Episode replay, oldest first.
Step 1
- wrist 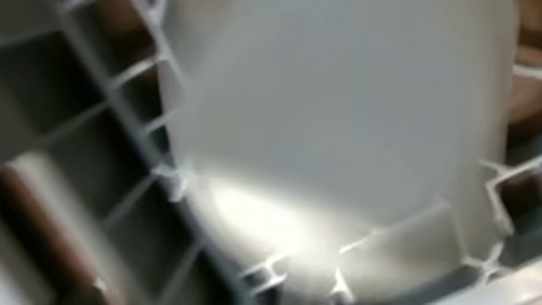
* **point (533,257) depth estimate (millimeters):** 201
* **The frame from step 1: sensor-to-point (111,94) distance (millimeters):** 218
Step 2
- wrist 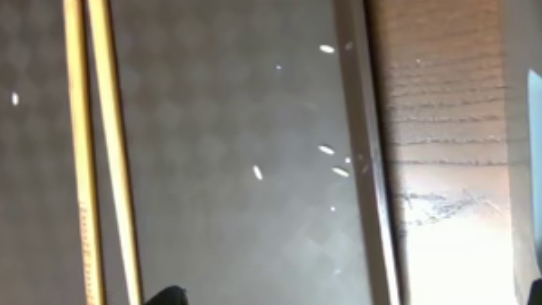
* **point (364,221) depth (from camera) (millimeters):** 260
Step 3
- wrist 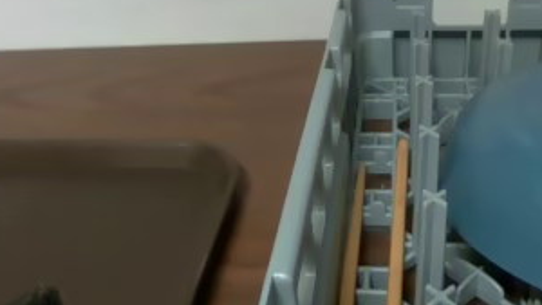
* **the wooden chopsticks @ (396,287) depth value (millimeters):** 293
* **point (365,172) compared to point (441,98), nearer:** point (365,172)
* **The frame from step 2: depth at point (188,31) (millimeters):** 259
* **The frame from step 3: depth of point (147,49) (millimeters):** 632
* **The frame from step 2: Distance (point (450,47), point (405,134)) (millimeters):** 41
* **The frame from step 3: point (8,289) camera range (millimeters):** 355
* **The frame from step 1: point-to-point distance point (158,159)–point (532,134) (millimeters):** 139
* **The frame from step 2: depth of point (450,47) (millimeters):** 229
